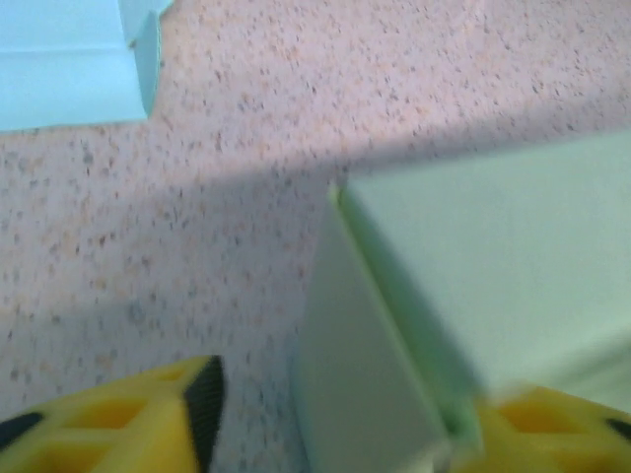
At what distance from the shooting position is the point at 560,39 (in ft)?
0.87

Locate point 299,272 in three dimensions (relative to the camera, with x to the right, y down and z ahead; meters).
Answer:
(-0.007, 0.015, 0.159)

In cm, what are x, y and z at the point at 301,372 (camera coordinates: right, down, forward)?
(-0.5, 4.4, 12.4)

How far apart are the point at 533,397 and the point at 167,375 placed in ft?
0.23

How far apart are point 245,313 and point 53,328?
0.07 m

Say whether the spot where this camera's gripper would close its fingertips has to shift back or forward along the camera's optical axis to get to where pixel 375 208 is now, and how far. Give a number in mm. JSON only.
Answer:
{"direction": "back", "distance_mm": 25}

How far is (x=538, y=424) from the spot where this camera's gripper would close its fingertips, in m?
0.05

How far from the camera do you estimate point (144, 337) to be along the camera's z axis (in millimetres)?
138

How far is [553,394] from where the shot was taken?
2.73 inches

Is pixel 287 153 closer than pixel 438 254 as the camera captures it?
No

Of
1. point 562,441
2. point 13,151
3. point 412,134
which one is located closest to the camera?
point 562,441

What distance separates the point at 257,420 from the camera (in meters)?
0.13

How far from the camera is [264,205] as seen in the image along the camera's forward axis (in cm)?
16.8

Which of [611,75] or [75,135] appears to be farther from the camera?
[611,75]

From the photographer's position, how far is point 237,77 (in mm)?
195

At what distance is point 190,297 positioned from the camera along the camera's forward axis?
0.481 feet

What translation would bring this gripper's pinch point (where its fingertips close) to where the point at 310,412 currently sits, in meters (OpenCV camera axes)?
(-0.003, 0.022, 0.028)

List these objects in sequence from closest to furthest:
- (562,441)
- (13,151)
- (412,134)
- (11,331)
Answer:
(562,441) < (11,331) < (13,151) < (412,134)

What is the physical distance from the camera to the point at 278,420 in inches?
5.31

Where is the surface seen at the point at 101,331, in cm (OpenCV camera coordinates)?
(-7.6, 3.4, 13.6)

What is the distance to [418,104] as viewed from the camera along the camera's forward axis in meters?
0.21

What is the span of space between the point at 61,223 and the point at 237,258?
69mm

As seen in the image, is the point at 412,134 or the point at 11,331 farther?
the point at 412,134

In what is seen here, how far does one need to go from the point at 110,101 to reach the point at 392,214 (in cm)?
15.9

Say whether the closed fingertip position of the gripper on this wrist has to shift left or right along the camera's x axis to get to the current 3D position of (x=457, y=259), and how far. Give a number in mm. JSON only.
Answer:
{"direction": "right", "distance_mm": 23}

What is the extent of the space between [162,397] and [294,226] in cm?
10.6

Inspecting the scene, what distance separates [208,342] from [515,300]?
0.11m
